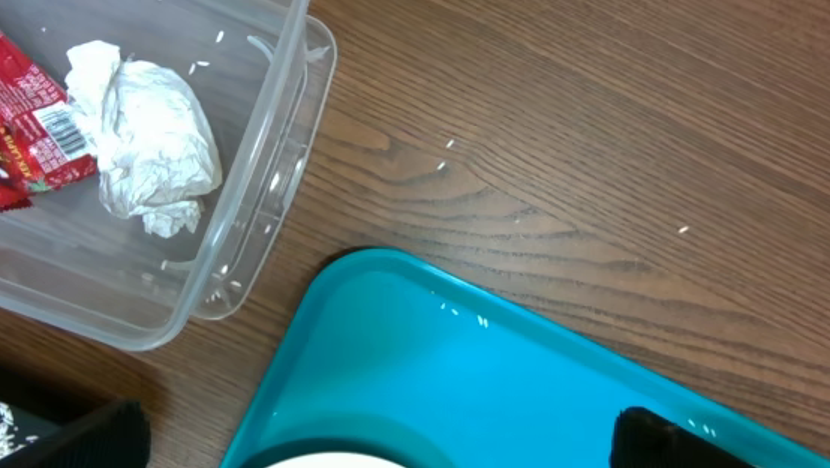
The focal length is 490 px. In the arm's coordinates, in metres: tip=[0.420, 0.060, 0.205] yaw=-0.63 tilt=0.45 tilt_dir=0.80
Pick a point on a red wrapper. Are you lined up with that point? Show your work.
Red wrapper: pixel (2, 102)
Where the gripper would land: (359, 303)
Offset right in the image ≈ -0.180 m
Offset up in the image ≈ 0.105 m
Image right, in the arm's axes = (cos(yaw), sin(yaw)) = (cos(-0.63), sin(-0.63)) = (0.808, -0.589)
Image up, in the arm's axes = (-sin(yaw), cos(yaw)) = (0.589, 0.808)
Move = offset right * image right + offset up * image up = -0.180 * (0.808, -0.589) + 0.105 * (0.589, 0.808) = (-0.084, 0.191) m
Goal = tip + move = (0.420, 0.060) + (-0.084, 0.191) = (0.336, 0.251) m
Distance to move = sqrt((-0.084)^2 + 0.191^2) = 0.209 m
Lined up (within 0.02 m)? 0.209 >= 0.02, so no
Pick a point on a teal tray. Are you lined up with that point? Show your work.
Teal tray: pixel (426, 377)
Where the gripper would land: (359, 303)
Offset right in the image ≈ 0.042 m
Offset up in the image ≈ -0.046 m
Image right, in the arm's axes = (cos(yaw), sin(yaw)) = (cos(-0.63), sin(-0.63)) = (0.808, -0.589)
Image up, in the arm's axes = (-sin(yaw), cos(yaw)) = (0.589, 0.808)
Move = offset right * image right + offset up * image up = 0.042 * (0.808, -0.589) + (-0.046) * (0.589, 0.808) = (0.007, -0.062) m
Goal = tip + move = (0.420, 0.060) + (0.007, -0.062) = (0.427, -0.002) m
Distance to move = sqrt(0.007^2 + (-0.062)^2) = 0.062 m
Lined up (within 0.02 m)? 0.062 >= 0.02, so no
